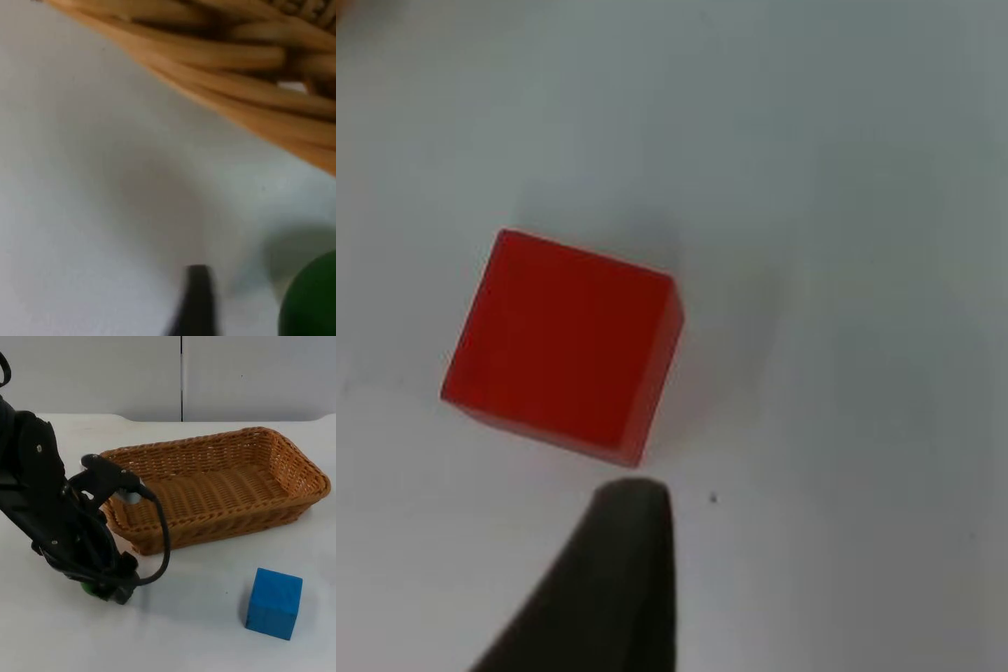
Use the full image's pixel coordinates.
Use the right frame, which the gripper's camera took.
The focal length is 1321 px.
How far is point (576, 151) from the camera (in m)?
0.416
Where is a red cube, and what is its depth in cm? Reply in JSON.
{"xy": [565, 344], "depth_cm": 34.6}
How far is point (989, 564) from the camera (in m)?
0.375
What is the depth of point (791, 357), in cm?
39.4
